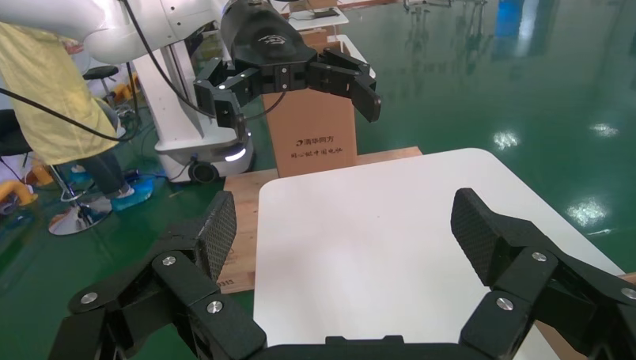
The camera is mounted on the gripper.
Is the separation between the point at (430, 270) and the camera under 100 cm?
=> yes
